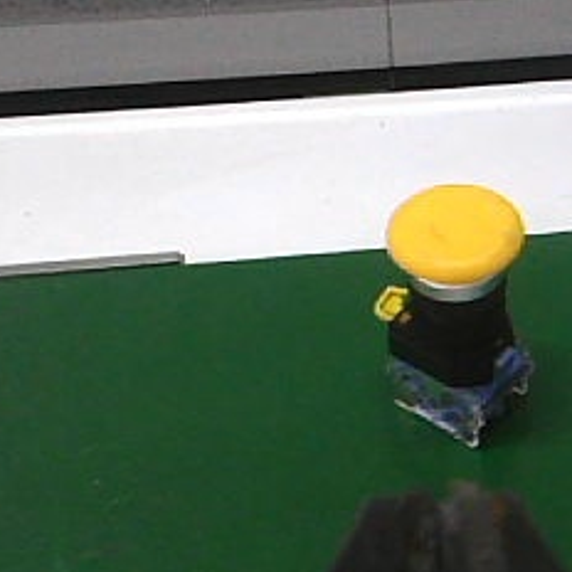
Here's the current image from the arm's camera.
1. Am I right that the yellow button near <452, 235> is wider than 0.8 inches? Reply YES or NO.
YES.
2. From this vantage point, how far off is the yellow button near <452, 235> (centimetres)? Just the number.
32.3
